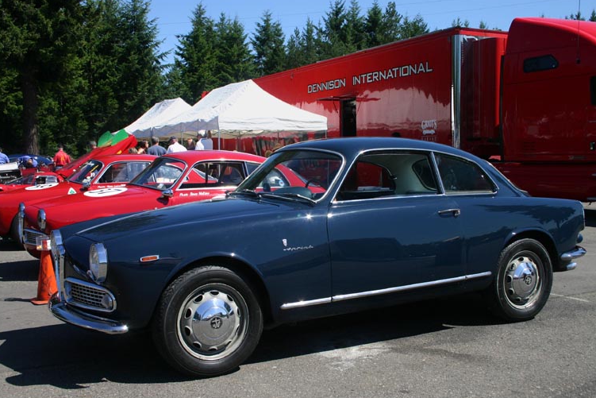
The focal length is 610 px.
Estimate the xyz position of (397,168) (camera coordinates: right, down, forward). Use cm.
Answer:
(80, -25, 491)

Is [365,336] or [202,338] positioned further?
[365,336]

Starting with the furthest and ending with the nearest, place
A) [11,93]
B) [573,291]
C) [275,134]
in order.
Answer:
[11,93] > [275,134] > [573,291]

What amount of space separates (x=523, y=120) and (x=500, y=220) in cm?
793

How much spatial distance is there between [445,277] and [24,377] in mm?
3057

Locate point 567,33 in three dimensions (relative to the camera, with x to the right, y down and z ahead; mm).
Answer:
(5026, -3083, 11462)

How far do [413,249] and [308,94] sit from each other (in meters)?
13.2

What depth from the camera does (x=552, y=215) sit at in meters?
5.24

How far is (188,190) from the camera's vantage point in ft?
23.9

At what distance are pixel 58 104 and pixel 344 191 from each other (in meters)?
41.4

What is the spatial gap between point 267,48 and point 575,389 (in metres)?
58.4

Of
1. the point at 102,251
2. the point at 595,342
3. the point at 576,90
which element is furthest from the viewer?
the point at 576,90

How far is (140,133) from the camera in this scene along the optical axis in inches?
796

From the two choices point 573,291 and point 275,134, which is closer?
point 573,291

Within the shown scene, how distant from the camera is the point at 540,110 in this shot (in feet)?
39.0

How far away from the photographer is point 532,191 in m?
12.5

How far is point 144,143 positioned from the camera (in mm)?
18618

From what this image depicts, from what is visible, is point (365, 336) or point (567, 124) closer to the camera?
point (365, 336)

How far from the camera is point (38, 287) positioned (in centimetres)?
604

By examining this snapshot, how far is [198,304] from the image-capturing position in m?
3.90

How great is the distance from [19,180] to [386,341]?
984cm

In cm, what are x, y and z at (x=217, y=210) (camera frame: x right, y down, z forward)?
(-57, 8, 436)

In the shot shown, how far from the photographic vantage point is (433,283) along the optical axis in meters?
4.65
